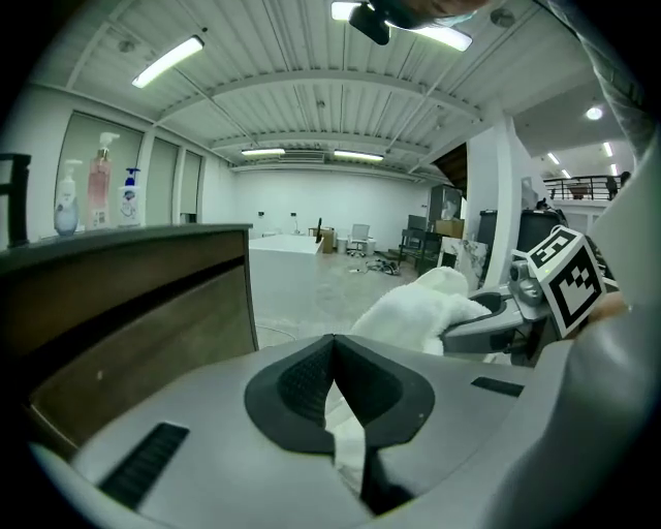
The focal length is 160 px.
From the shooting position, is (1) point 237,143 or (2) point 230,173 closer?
(1) point 237,143

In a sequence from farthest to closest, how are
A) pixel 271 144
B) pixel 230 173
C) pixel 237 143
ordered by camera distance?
1. pixel 230 173
2. pixel 271 144
3. pixel 237 143

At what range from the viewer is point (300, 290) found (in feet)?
3.789

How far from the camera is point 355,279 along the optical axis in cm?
239.4

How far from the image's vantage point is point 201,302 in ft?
0.643

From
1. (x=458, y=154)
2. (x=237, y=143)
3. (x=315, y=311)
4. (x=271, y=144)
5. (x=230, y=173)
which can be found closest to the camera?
(x=315, y=311)

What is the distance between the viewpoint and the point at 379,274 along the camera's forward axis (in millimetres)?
2758

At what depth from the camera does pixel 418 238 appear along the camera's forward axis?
106.46 inches

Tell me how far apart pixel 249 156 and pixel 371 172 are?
3.828 metres

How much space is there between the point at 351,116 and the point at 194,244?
3496 mm

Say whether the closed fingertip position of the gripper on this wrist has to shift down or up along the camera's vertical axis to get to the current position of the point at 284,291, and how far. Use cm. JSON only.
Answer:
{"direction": "down", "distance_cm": 19.0}

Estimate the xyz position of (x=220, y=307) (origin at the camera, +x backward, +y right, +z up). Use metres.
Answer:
(-0.240, -0.198, -0.085)

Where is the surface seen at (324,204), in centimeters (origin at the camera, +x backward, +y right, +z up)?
(-481.6, -20.6, 178.4)

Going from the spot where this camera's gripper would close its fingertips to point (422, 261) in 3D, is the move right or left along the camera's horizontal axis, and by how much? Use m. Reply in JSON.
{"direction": "right", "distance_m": 1.692}

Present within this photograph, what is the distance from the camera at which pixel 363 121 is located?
8.028 feet

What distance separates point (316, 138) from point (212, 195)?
131.13 inches

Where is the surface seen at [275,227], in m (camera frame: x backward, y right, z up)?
(-5.003, -1.869, 1.077)

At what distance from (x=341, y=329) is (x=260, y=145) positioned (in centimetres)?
483.9

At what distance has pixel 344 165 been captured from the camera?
14.135 feet

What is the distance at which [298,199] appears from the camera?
15.748 ft

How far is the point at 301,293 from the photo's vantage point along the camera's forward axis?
116.0 centimetres

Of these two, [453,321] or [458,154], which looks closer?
[453,321]

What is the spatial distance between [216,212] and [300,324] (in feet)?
15.592

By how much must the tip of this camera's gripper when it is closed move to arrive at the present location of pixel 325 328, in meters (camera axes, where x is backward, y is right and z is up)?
(-1.046, -0.050, -0.475)

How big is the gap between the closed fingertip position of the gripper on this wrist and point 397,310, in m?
0.067

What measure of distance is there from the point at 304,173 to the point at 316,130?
69.84 inches

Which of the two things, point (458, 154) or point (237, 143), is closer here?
point (458, 154)
